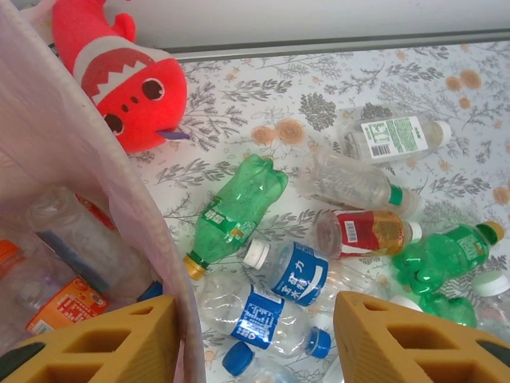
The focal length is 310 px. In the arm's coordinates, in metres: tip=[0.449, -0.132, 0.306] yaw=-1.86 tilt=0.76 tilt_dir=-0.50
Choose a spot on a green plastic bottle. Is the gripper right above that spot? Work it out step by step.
Green plastic bottle: at (229, 219)
Where the gripper would land: (213, 293)
Error right in the image ≈ 0.015 m
Error up in the image ≈ 0.076 m
Image right, in the arm's axes = (cos(yaw), sin(yaw)) = (cos(-1.86), sin(-1.86)) = (-0.285, -0.958)
Image up, in the arm's axes = (-sin(yaw), cos(yaw)) = (0.958, -0.285)
Move = error right × image right + error up × image up = 0.015 × (-0.285, -0.958) + 0.076 × (0.958, -0.285) = (0.069, -0.036) m
Goal = tip + move = (0.449, -0.132) + (0.069, -0.036) = (0.518, -0.168) m
Distance to move = √(0.069² + (-0.036)²) = 0.078 m
Lined up (within 0.02 m)? 0.078 ≥ 0.02, so no
